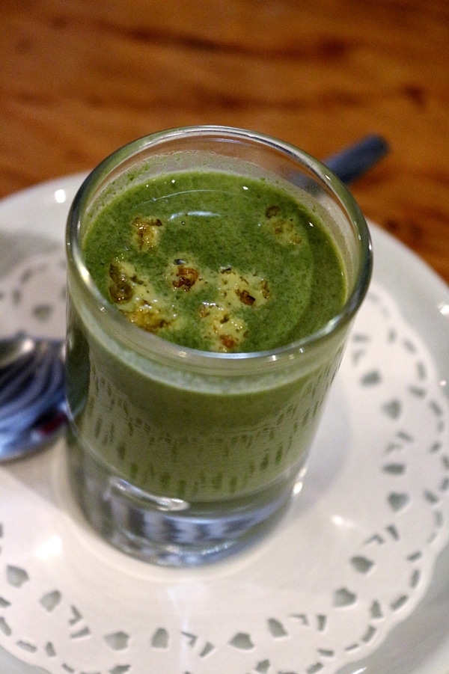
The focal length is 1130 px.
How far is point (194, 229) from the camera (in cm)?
20.5
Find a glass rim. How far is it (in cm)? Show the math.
Location: (191, 351)
Endpoints: (68, 224), (371, 266)
Span in the image = √((371 - 68)² + (266 - 224)²) = 306 px
Physical span ≈ 5.1 cm
Distance = focal length × physical span / span in the image = 1130 × 5.1 / 306 = 18.8 cm
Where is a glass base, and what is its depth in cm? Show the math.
Location: (171, 515)
Endpoints: (77, 502), (270, 529)
Span in the image = √((270 - 77)² + (529 - 502)²) = 195 px
Physical span ≈ 3.8 cm
Distance = focal length × physical span / span in the image = 1130 × 3.8 / 195 = 22.0 cm
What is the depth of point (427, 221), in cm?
29.5
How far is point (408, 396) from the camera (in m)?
0.244
